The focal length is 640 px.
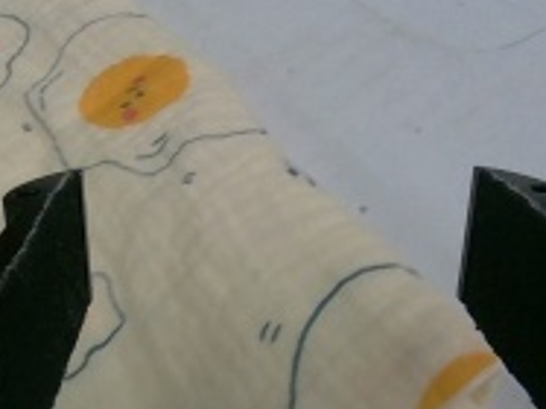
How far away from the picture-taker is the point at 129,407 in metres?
0.14

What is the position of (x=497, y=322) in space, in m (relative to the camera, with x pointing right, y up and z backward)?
(0.032, -0.017, -0.096)

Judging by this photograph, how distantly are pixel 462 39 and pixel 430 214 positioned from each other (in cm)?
7.8

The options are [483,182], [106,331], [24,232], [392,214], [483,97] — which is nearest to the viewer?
[24,232]

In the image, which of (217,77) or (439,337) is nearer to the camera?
(439,337)

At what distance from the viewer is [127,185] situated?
0.570 ft

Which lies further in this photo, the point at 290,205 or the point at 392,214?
the point at 392,214

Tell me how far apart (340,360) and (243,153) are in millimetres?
63

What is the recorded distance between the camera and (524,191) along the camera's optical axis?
0.304 feet

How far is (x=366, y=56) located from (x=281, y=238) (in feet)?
0.32

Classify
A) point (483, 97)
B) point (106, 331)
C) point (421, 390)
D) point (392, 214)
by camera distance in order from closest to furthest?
point (421, 390)
point (106, 331)
point (392, 214)
point (483, 97)

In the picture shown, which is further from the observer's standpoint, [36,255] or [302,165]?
[302,165]

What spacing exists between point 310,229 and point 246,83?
8.3 centimetres

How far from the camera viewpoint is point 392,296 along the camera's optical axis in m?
0.14

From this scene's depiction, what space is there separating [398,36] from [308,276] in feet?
0.39

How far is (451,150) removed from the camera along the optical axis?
0.20 meters

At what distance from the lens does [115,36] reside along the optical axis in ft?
0.69

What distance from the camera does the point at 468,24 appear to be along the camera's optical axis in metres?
0.23

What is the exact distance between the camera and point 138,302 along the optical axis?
157 millimetres

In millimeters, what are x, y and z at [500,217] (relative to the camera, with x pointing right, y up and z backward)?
(33, -2, -96)

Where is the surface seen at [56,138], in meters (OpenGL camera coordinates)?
(-0.068, 0.021, -0.192)

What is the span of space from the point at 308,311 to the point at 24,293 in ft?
0.25

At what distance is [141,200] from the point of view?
0.556 feet
